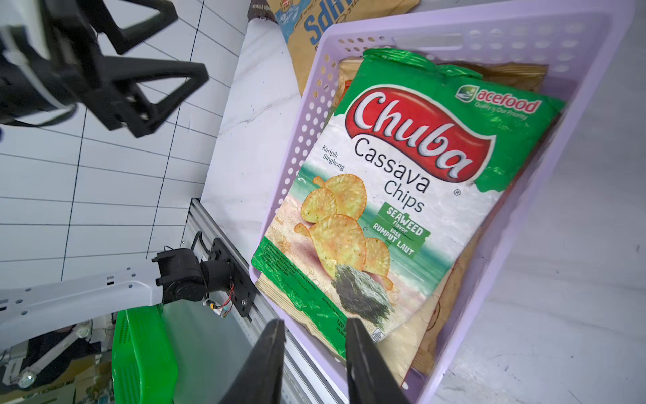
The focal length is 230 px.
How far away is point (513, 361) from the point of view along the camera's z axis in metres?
0.21

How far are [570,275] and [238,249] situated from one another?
51.4 cm

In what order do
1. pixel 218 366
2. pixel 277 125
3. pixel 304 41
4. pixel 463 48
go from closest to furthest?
pixel 463 48
pixel 304 41
pixel 277 125
pixel 218 366

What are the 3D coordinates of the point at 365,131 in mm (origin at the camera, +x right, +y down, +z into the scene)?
(56, -72, 248)

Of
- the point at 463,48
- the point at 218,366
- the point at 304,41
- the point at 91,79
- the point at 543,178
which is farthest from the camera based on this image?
the point at 218,366

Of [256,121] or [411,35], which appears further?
[256,121]

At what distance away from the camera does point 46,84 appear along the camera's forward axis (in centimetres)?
18.2

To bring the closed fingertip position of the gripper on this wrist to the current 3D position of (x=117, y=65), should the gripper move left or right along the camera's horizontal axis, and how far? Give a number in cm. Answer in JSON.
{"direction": "left", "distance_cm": 16.0}

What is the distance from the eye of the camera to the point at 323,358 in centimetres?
24.6

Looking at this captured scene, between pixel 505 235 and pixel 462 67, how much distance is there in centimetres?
16.7

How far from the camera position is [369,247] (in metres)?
0.23

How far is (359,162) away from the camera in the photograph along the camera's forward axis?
251 mm

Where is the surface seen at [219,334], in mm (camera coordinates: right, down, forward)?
(-224, 292, 535)

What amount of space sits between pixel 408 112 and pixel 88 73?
27.8cm

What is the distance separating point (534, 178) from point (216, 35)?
0.72 metres

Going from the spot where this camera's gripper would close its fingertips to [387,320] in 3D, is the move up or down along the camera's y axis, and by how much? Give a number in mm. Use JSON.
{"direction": "down", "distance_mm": 54}

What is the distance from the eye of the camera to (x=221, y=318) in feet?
1.75

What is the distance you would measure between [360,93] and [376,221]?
135mm

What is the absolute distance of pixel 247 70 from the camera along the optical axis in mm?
572

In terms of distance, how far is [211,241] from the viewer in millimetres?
601

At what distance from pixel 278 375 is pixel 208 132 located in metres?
0.71

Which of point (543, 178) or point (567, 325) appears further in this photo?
point (567, 325)

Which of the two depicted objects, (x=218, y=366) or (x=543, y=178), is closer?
(x=543, y=178)

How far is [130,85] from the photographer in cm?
19.2

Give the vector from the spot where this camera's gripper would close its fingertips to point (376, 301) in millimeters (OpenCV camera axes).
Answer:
(62, 41, 130)

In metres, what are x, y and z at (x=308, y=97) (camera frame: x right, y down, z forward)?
(-0.008, -0.131, 0.304)

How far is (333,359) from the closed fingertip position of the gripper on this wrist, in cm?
18.6
